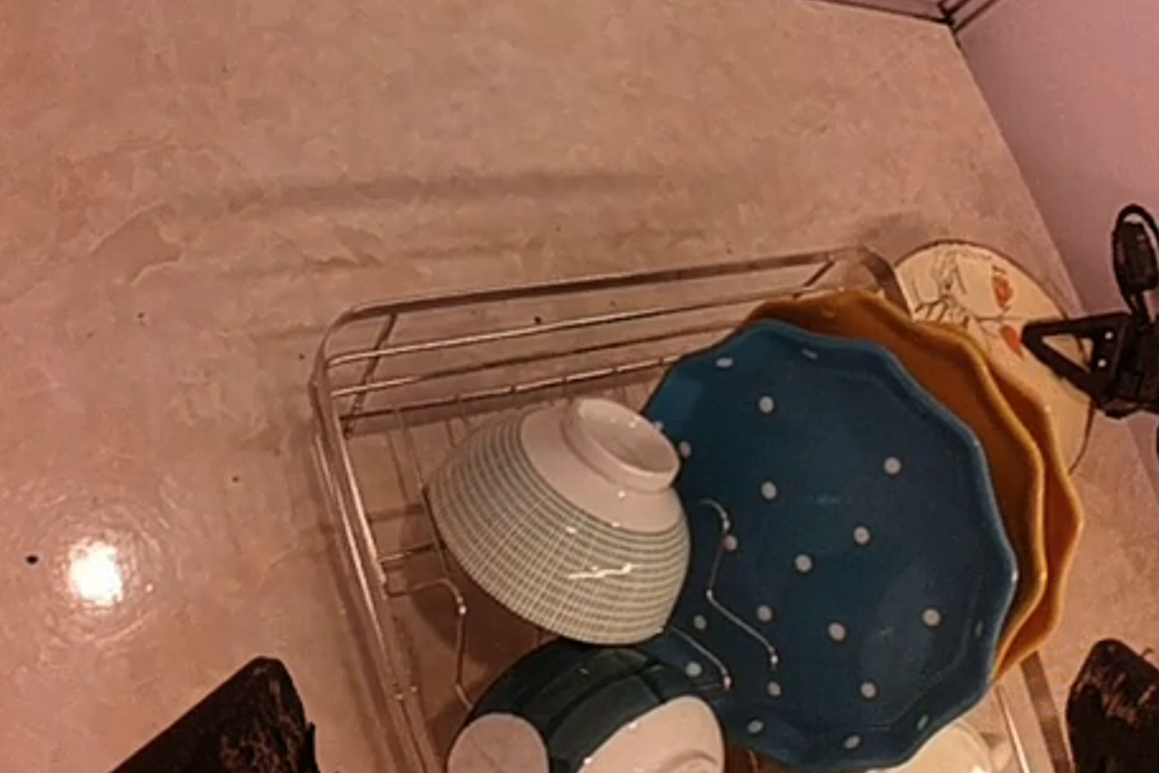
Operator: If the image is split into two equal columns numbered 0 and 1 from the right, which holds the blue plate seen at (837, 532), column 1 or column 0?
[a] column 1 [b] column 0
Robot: [b]
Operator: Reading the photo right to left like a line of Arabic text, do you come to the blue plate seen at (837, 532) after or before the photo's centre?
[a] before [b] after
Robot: [a]
